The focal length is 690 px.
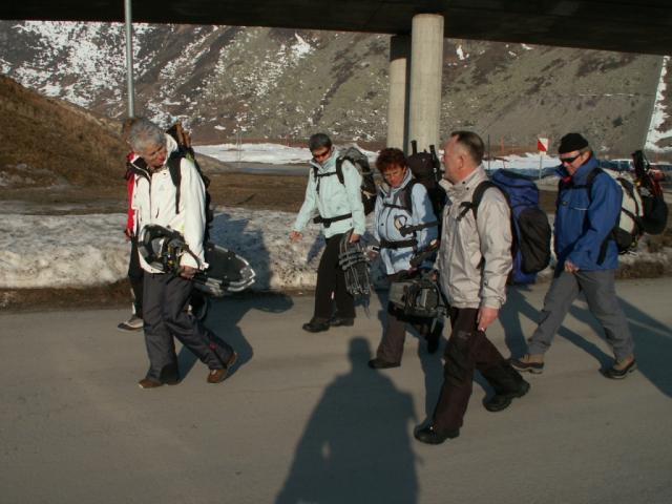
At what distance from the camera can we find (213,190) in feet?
63.1

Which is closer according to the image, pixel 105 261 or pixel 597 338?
pixel 597 338

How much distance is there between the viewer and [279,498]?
3488mm

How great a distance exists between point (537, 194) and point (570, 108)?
8028 centimetres

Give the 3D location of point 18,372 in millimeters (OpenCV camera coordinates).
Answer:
(-2371, 898, 5121)

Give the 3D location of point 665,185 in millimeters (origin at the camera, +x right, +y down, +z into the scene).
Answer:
(15822, -3205, 32969)

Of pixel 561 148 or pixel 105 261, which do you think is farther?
pixel 105 261

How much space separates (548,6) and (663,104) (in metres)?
60.3

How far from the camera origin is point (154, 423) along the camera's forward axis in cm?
431

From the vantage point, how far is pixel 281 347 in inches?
237

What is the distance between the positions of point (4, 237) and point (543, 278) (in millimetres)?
6790

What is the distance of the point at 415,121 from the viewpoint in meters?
21.7

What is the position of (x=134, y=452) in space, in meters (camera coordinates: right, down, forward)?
(-1.15, 1.15, 3.93)

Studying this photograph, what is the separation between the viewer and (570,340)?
21.2 ft

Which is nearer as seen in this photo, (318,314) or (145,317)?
(145,317)

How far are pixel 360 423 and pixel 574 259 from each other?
2.14 m

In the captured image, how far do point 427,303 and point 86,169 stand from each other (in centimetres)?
1883

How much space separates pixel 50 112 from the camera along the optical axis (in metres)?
25.5

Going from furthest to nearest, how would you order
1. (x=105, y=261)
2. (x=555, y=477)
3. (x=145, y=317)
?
(x=105, y=261)
(x=145, y=317)
(x=555, y=477)

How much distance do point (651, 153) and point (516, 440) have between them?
6468 centimetres

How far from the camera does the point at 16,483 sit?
3.56 m

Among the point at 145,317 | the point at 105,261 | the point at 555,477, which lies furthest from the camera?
the point at 105,261

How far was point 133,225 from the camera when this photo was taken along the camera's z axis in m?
6.05
